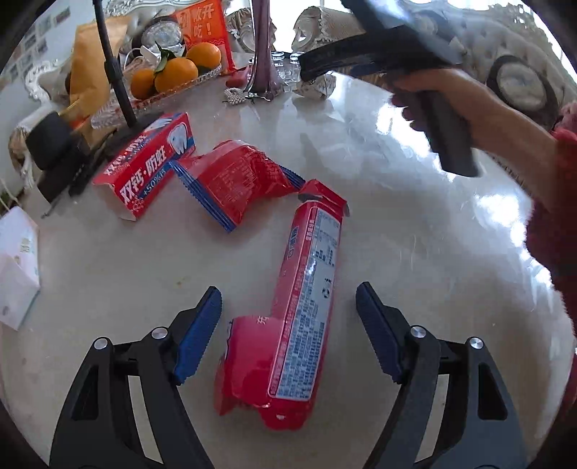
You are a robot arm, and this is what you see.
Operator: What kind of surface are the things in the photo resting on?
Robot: They are resting on a pale, smooth, slightly shiny surface.
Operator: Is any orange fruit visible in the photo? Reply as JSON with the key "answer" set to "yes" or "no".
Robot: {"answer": "yes"}
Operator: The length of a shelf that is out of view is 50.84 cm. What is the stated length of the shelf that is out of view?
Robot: 50.84 cm
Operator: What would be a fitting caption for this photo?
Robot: Black gripper fingers reach toward a red package on a cluttered surface while a hand holds a black device nearby.
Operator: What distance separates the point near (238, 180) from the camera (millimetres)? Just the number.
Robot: 142
